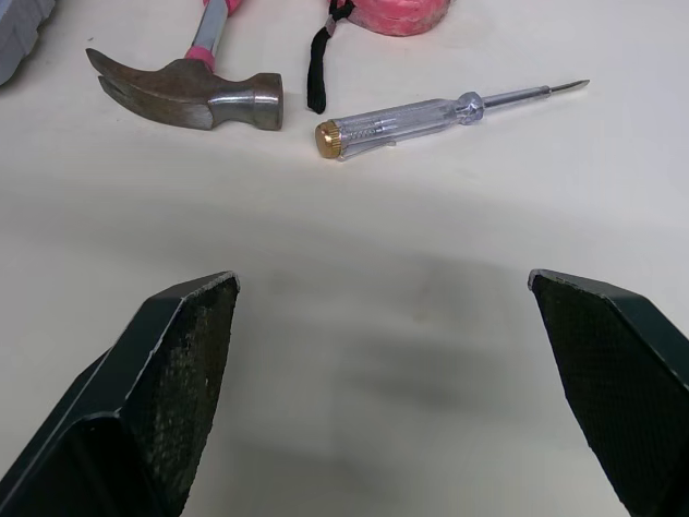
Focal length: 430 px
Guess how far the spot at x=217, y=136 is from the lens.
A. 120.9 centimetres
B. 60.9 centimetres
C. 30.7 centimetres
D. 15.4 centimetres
D
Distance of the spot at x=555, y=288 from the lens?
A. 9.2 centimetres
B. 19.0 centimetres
A
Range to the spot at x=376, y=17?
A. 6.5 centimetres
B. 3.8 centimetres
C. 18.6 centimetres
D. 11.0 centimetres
C
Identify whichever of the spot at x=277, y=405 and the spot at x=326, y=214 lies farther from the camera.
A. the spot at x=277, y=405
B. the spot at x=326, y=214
B
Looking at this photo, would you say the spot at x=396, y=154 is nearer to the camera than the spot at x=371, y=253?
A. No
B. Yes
A
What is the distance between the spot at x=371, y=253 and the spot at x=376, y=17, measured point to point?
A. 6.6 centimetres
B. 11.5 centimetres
B
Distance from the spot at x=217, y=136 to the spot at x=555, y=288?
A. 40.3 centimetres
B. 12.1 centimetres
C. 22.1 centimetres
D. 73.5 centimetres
B
